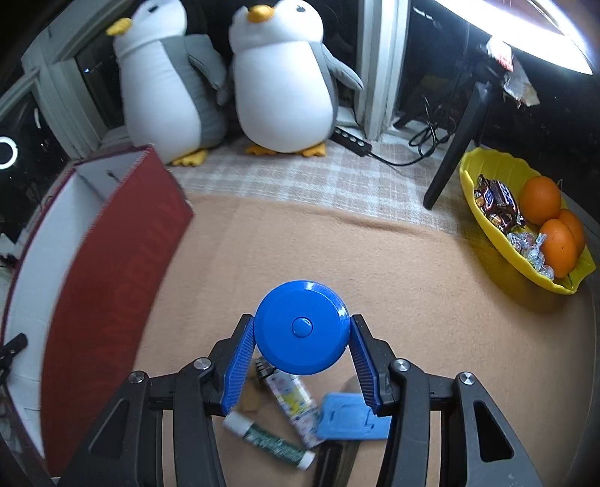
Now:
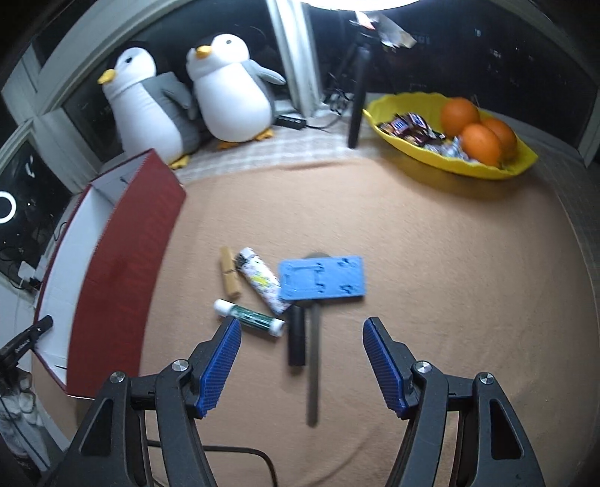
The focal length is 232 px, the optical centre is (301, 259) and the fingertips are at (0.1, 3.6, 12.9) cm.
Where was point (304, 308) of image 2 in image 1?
[343, 446]
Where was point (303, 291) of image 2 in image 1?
[348, 431]
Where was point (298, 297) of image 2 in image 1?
[339, 437]
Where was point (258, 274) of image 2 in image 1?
[288, 393]
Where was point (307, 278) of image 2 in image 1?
[355, 418]
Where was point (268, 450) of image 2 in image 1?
out of view
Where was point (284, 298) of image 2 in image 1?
[323, 435]
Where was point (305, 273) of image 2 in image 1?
[354, 412]
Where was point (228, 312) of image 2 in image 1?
[243, 435]
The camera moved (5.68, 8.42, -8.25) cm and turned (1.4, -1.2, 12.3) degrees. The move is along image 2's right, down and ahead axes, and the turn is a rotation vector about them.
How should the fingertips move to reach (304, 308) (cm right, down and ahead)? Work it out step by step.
In image 1: (343, 446)
Lens distortion: too large to triangulate
Depth ≈ 20.3 cm
Right of the camera = (x - centre x) * depth / focal length = (304 - 301) * 20.3 / 232 = 0.3 cm
Down from the camera = (y - centre y) * depth / focal length = (308 - 259) * 20.3 / 232 = 4.3 cm
Offset = (right, down, depth) - fingertips = (0.3, 4.3, 20.3) - (0.1, 3.6, 12.9) = (0.2, 0.7, 7.4) cm
Between the fingers? no
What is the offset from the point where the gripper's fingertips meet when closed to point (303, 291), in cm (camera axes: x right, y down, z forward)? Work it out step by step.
In image 1: (348, 431)
Lens distortion: too large to triangulate
Depth ≈ 20.4 cm
Right of the camera = (x - centre x) * depth / focal length = (303 - 301) * 20.4 / 232 = 0.2 cm
Down from the camera = (y - centre y) * depth / focal length = (291 - 259) * 20.4 / 232 = 2.8 cm
Offset = (right, down, depth) - fingertips = (0.2, 2.8, 20.4) - (0.1, 3.6, 12.9) = (0.1, -0.8, 7.5) cm
Between the fingers? no
